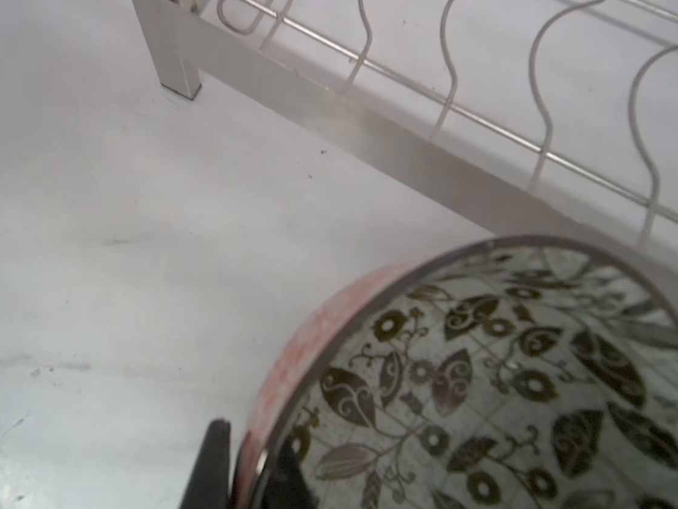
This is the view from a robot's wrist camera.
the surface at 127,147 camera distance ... 18 centimeters.
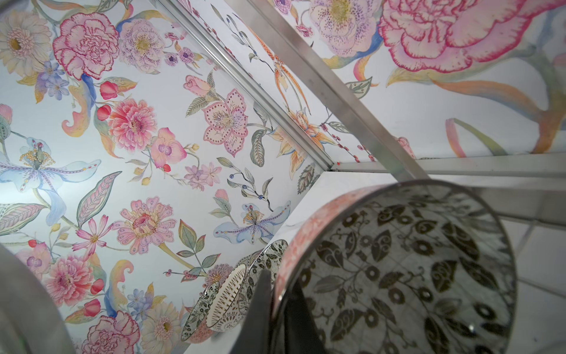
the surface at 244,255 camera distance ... 59 centimeters.
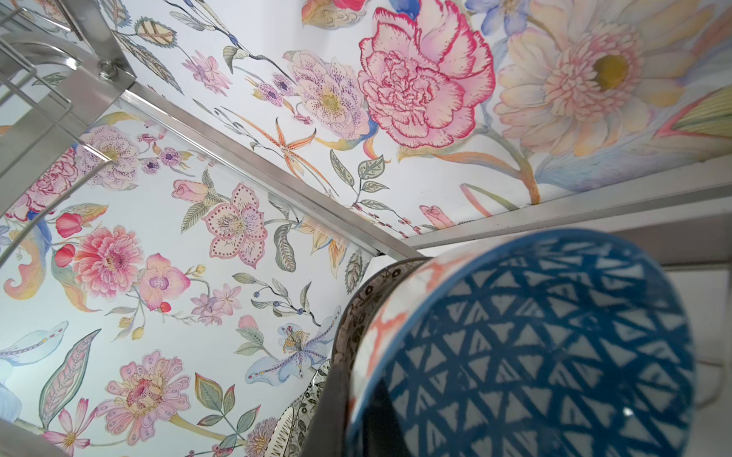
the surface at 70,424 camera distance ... 49 centimeters.
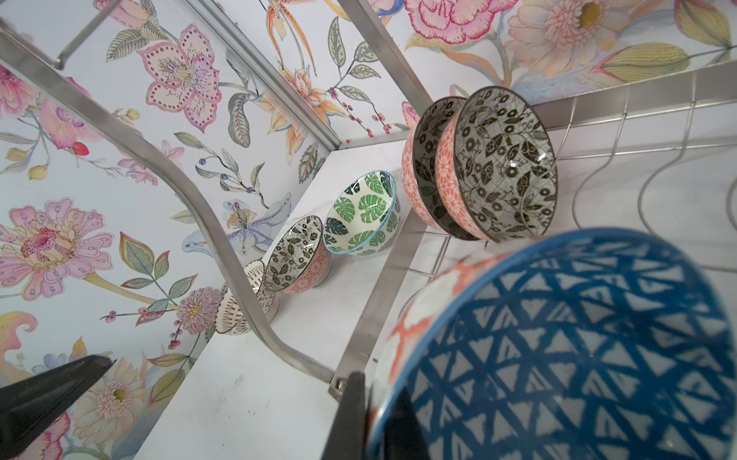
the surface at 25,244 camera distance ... 48 centimeters.
